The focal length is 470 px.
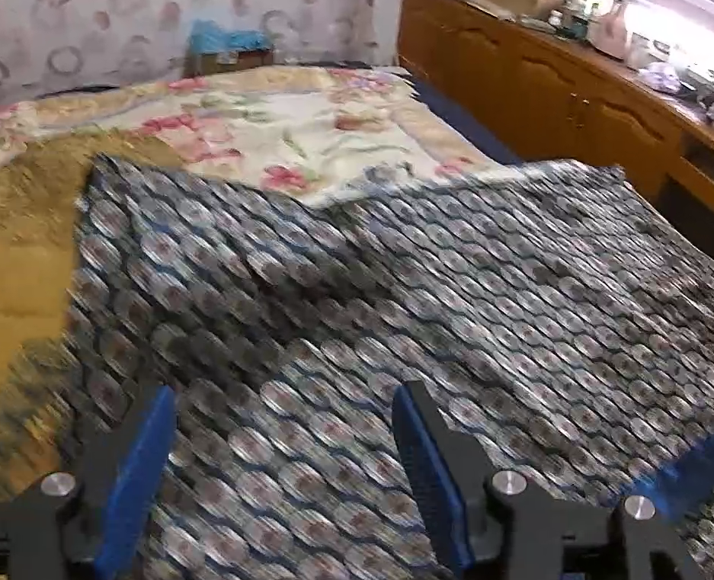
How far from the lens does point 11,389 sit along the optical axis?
0.146 meters

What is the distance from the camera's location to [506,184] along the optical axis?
39.9 centimetres

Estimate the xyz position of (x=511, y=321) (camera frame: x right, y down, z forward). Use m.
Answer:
(0.100, 0.020, 0.289)

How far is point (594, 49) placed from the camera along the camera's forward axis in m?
1.449

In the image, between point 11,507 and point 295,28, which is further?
point 295,28

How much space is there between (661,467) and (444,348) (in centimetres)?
15.9

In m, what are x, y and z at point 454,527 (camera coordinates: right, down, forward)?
(0.018, 0.040, 0.071)

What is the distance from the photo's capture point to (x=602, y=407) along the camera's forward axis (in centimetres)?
24.8

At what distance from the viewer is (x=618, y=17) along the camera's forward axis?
1308 mm

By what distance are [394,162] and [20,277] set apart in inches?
34.48

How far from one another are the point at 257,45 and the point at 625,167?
1.444 m

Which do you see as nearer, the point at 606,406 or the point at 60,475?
the point at 60,475

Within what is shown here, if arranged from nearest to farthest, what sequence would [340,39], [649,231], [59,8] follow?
[649,231] → [59,8] → [340,39]

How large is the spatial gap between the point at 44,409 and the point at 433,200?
0.305 meters

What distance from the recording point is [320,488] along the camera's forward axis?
194 millimetres

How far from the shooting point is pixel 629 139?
1.234 m

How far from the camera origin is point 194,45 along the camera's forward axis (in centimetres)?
163.7
